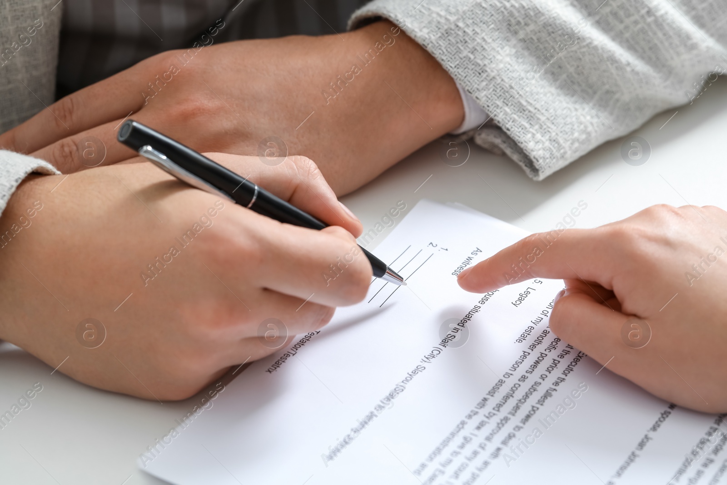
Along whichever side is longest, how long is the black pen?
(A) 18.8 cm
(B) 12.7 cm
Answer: B
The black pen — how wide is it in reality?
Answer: 1.0 cm
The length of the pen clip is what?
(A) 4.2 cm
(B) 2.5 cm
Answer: A
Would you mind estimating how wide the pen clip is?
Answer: 0.4 cm
